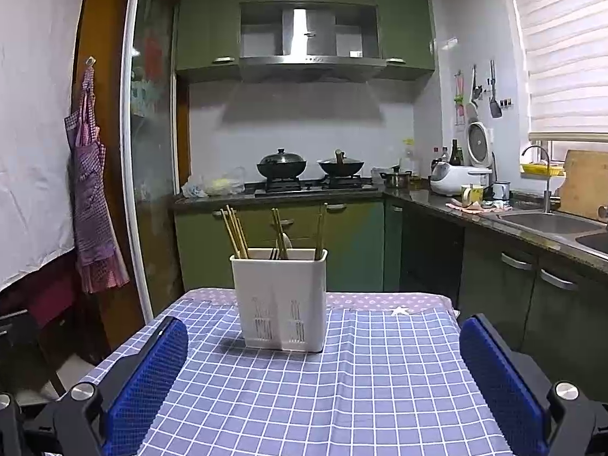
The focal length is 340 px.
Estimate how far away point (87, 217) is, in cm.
119.3
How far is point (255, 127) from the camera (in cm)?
234.6
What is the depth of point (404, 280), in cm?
180.5
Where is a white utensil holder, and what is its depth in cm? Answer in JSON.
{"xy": [281, 295], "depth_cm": 49.7}
